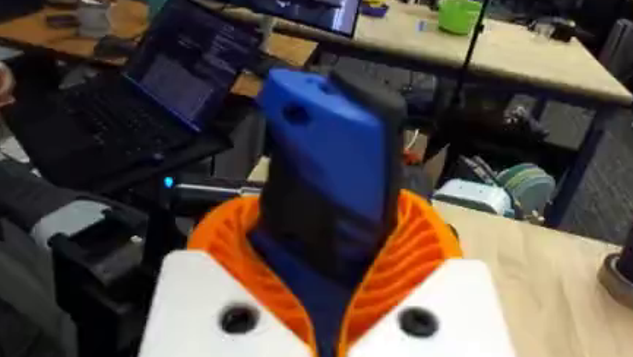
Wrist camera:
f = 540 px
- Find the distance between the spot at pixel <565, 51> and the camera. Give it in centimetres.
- about 255.0 centimetres
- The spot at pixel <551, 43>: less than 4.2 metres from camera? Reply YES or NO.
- YES
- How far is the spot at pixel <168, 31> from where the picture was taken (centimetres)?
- about 108.1 centimetres
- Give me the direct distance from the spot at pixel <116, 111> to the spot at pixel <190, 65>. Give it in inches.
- about 6.6 inches
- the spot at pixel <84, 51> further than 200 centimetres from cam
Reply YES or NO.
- NO
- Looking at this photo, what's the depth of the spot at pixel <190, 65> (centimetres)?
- about 102.3 centimetres
